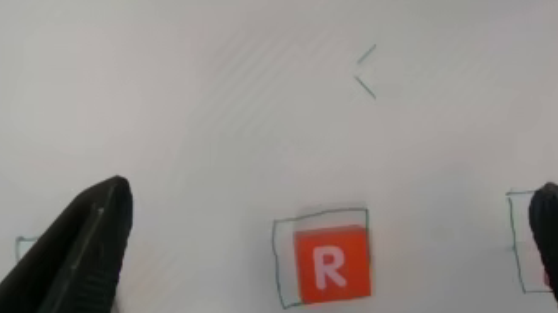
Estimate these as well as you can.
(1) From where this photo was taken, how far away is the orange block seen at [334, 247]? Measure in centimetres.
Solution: 22.9 centimetres
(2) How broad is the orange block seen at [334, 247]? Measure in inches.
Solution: 1.2 inches
